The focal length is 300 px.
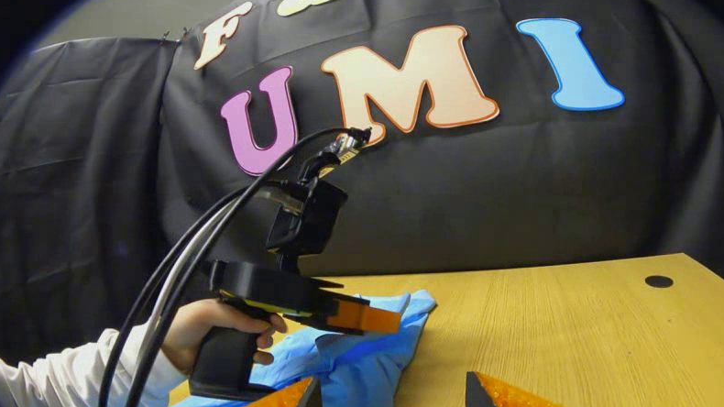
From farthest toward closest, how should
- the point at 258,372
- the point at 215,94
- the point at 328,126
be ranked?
the point at 215,94
the point at 328,126
the point at 258,372

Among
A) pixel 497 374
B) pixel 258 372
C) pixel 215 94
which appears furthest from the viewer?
pixel 215 94

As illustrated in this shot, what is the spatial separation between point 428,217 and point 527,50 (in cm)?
49.6

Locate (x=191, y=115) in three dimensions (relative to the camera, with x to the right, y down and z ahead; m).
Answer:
(-0.607, -0.382, 0.868)

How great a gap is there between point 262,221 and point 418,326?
23.23 inches

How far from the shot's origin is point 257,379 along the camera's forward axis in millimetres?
286

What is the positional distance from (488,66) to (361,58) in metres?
0.297

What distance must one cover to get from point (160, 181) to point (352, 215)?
783mm

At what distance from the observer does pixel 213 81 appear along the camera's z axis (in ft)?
2.698

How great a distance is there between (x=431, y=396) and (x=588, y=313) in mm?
258

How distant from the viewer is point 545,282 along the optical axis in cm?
42.3

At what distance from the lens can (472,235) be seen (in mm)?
585

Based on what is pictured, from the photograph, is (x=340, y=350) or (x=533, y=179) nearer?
(x=340, y=350)

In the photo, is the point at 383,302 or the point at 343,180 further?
the point at 343,180

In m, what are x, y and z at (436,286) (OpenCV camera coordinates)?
(0.146, 0.182, 0.536)

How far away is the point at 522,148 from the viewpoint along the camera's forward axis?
1.681 ft

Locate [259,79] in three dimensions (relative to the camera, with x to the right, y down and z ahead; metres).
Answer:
(-0.302, -0.425, 0.750)

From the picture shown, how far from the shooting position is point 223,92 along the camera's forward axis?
80.8cm

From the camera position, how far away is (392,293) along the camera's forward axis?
1.795 ft

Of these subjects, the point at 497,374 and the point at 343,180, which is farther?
the point at 343,180

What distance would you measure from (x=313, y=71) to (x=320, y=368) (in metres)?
0.737

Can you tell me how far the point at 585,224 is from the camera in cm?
46.6

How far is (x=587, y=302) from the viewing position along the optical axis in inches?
12.24
